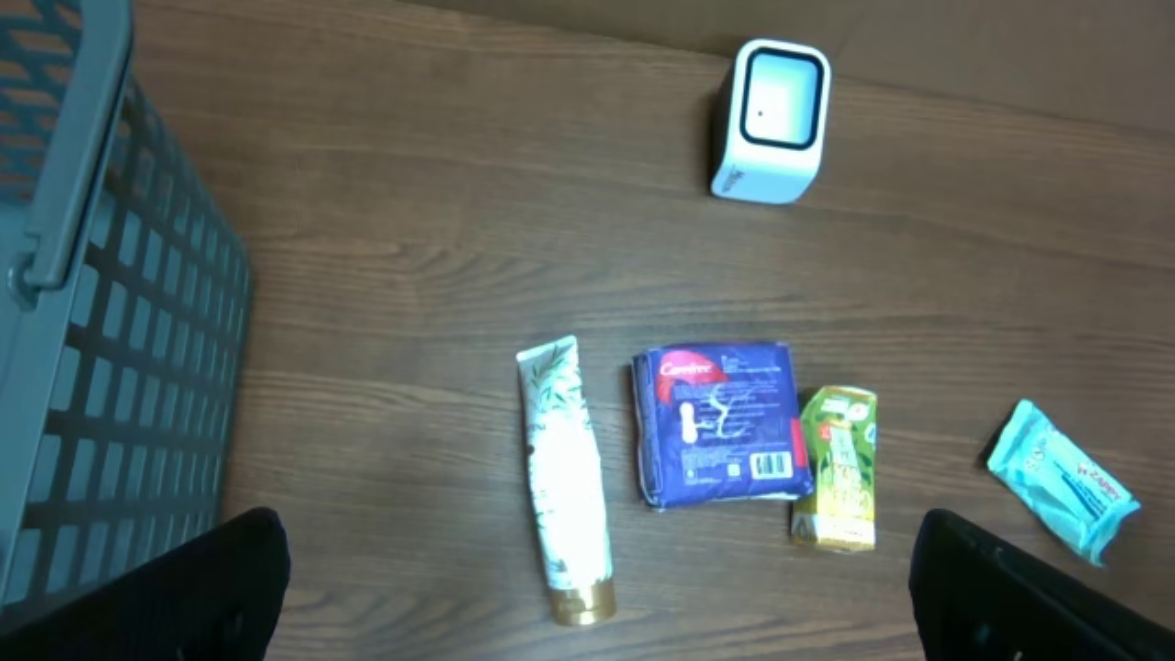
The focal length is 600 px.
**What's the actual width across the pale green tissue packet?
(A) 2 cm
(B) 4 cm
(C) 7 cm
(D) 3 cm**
(C)

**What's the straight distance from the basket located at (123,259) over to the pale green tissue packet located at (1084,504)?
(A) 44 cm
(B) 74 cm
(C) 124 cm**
(B)

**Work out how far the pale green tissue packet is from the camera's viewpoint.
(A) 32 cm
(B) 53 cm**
(B)

